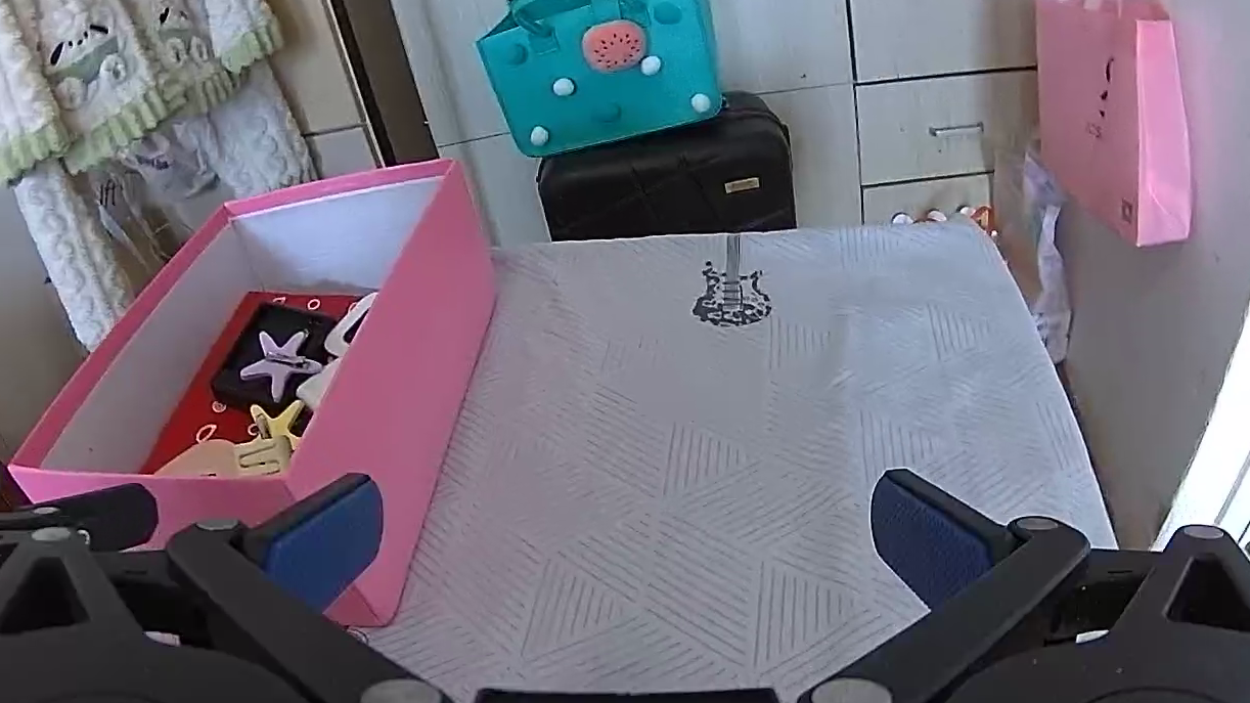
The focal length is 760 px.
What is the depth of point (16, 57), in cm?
74.8
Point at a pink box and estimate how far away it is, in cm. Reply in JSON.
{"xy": [101, 437], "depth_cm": 37.8}
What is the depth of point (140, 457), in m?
0.41
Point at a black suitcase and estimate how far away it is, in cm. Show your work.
Position in the image: (721, 173)
Edges: (538, 172), (791, 159)
Apparent span = sqrt((791 - 538)^2 + (172 - 159)^2) = 253 px
True span: about 35.3 cm
Depth = focal length * true span / apparent span = 760 * 35.3 / 253 = 106.0 cm
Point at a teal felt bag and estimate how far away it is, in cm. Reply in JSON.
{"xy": [590, 62], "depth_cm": 95.7}
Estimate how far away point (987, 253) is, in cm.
49.5
